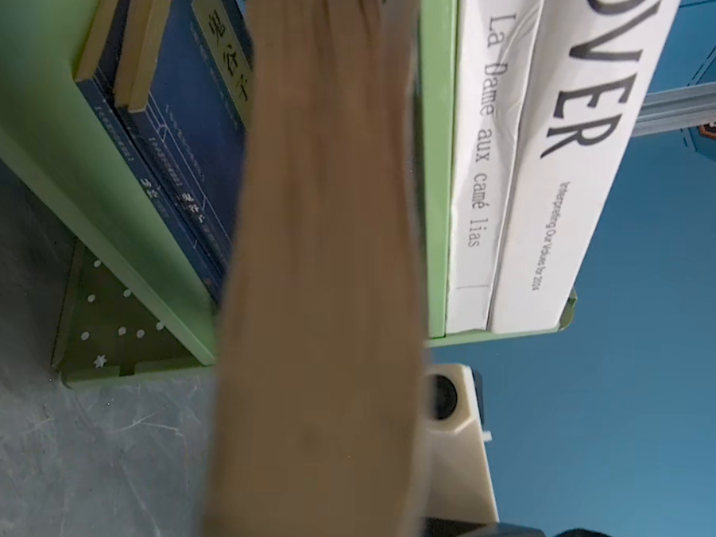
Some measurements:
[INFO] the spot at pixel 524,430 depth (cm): 80
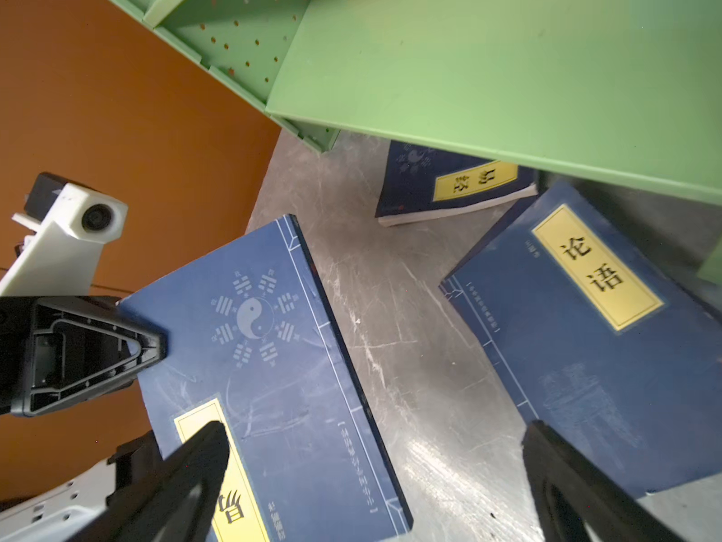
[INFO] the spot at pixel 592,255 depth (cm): 22
